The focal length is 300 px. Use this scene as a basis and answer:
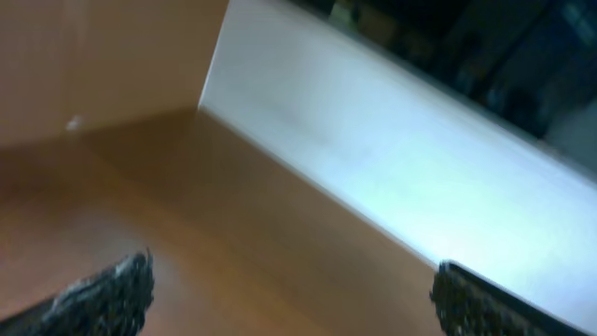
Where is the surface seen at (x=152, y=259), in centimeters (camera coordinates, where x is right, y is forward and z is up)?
(-22.9, 47.1, -14.3)

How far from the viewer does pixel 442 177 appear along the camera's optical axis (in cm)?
77.5

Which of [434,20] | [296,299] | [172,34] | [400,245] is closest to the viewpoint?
[296,299]

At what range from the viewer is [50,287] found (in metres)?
0.38

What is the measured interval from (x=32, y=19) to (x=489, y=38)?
1.36 m

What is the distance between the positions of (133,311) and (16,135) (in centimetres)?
61.6

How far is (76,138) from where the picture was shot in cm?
59.5

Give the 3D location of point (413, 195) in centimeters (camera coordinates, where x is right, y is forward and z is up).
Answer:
(30.9, 81.5, -7.3)

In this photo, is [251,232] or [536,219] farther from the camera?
[536,219]

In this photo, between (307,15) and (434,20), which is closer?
(307,15)

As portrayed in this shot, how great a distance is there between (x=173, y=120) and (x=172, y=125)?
0.03 m

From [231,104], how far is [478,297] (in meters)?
0.91

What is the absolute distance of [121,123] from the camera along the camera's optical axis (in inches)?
27.44

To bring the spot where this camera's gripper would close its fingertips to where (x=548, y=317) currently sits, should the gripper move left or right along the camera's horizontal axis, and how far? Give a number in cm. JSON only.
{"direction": "right", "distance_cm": 5.3}

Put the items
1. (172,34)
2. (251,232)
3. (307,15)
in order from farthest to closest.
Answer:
(307,15) → (172,34) → (251,232)

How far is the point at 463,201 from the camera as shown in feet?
2.55

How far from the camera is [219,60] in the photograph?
0.89 m

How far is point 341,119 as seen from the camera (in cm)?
81.9

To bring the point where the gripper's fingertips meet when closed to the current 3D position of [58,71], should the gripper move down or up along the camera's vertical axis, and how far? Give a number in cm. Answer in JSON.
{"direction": "up", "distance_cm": 20.0}

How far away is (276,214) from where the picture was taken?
2.302 ft

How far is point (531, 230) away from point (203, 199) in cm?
78.5

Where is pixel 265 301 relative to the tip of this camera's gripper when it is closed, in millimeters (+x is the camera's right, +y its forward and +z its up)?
(-55, 411, -190)

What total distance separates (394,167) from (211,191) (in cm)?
47.4

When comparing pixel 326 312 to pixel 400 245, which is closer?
pixel 326 312

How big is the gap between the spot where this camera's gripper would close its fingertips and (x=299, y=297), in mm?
492

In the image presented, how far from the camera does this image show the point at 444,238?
2.700 feet

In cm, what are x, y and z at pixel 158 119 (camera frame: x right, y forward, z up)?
(-36.5, 78.2, 12.6)
